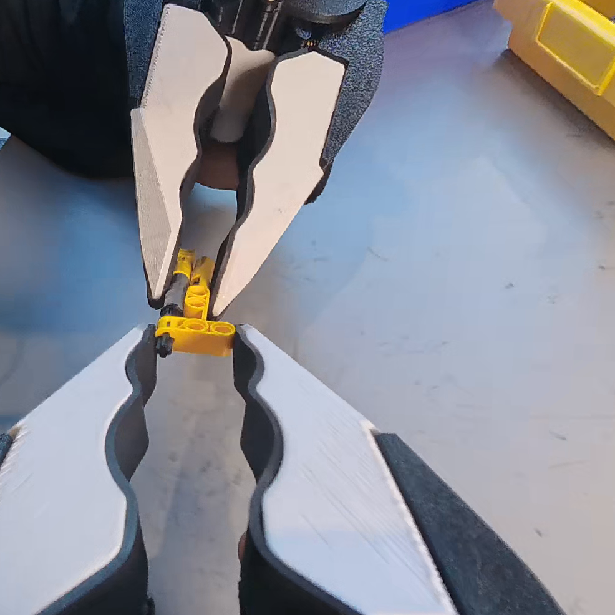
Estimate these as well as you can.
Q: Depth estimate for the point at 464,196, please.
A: That's 334 millimetres.
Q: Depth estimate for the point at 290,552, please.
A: That's 69 millimetres.
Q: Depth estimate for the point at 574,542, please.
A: That's 193 millimetres.
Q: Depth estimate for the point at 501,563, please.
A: That's 74 millimetres.
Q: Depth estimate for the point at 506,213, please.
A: That's 326 millimetres.
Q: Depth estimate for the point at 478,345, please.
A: That's 254 millimetres.
